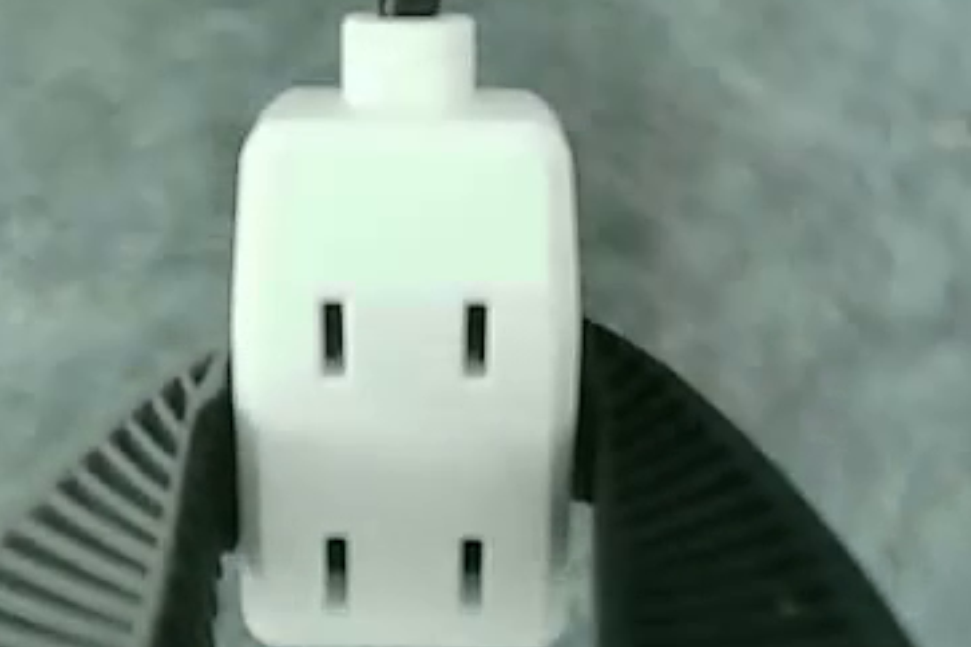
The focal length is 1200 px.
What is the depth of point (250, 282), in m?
0.102
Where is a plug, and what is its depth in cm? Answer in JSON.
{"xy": [405, 292], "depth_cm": 10.1}
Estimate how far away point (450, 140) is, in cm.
10.0
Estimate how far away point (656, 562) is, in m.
0.088
